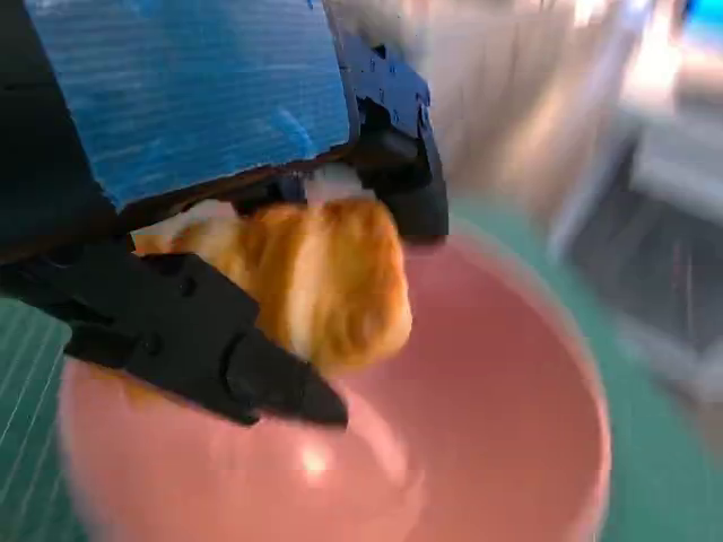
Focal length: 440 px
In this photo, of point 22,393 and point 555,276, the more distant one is point 555,276.
